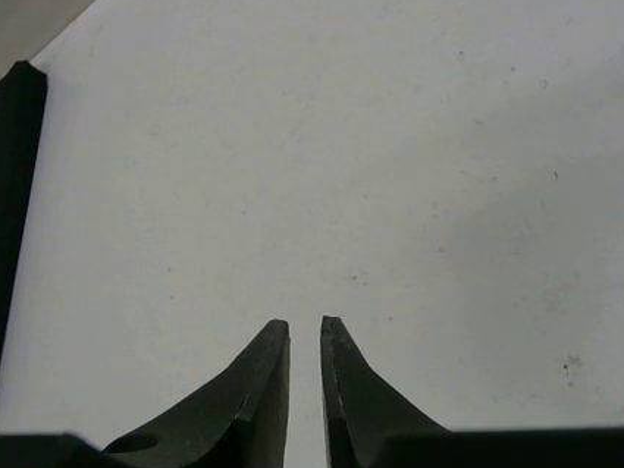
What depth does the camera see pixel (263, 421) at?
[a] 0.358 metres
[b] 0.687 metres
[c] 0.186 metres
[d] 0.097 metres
[d] 0.097 metres
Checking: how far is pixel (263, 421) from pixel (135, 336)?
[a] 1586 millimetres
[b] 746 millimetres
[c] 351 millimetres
[c] 351 millimetres
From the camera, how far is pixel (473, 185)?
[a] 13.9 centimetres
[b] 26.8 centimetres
[b] 26.8 centimetres
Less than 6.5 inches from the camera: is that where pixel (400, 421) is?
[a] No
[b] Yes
[b] Yes
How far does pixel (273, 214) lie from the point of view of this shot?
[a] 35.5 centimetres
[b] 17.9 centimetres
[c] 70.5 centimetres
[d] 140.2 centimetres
[a] 35.5 centimetres
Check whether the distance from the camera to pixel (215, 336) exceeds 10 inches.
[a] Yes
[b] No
[a] Yes
